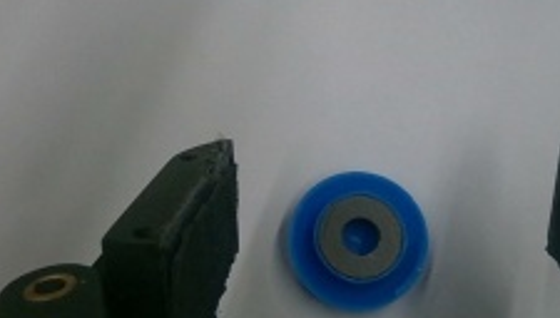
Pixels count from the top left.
Input: Estimate how far from the lens the spot at (x=454, y=150) is.
Output: approximately 129 mm
Input: In this picture, how far from the camera is the spot at (x=476, y=105)?
Output: approximately 133 mm
Input: Is the separation between the small blue disc @ (x=362, y=242) and the camera under 270 mm?
Output: yes
Input: Estimate depth: the spot at (x=195, y=284).
Output: approximately 78 mm
Input: distance from camera to the spot at (x=123, y=60)?
Output: approximately 142 mm
